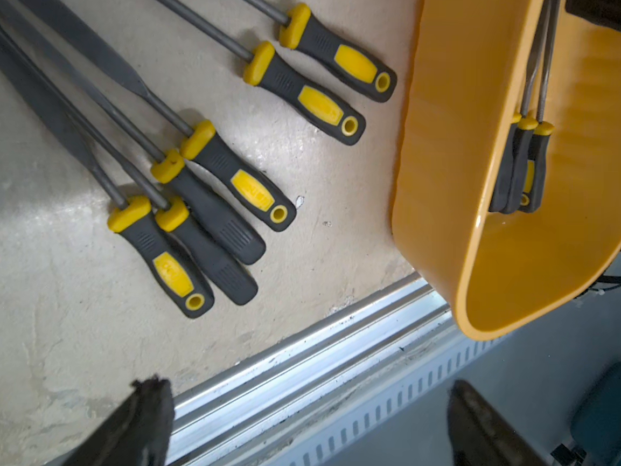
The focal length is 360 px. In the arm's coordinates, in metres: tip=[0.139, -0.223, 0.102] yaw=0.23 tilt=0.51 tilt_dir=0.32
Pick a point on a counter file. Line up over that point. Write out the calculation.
Counter file: at (238, 182)
Going straight down, the gripper lands at: (225, 251)
Error right in the picture ~ 0.009 m
Error up in the picture ~ 0.028 m
Picture right, in the arm's axes = (cos(yaw), sin(yaw)) = (cos(0.23), sin(0.23)) = (0.974, 0.228)
Picture up, in the arm's axes = (-sin(yaw), cos(yaw)) = (-0.228, 0.974)
Move = error right * picture right + error up * picture up = 0.009 * (0.974, 0.228) + 0.028 * (-0.228, 0.974) = (0.002, 0.029) m
Goal = tip + move = (0.139, -0.223) + (0.002, 0.029) = (0.141, -0.194) m
Length of the move = sqrt(0.002**2 + 0.029**2) = 0.029 m
Lined up before the move (within 0.02 m)? 0.029 >= 0.02, so no
